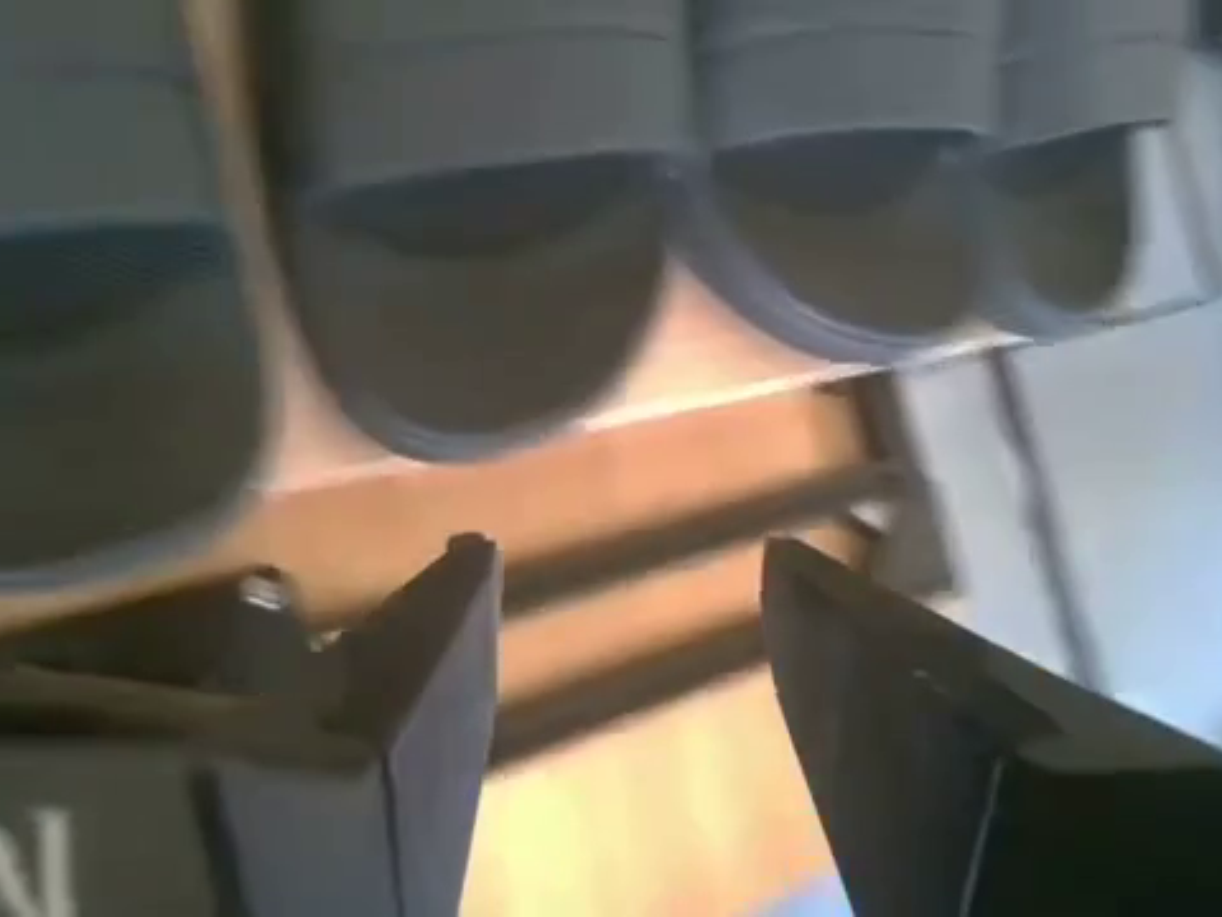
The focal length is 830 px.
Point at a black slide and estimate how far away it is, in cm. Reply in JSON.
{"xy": [474, 123], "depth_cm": 15.3}
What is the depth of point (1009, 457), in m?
1.734
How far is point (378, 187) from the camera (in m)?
0.168
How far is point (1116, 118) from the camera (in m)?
0.229
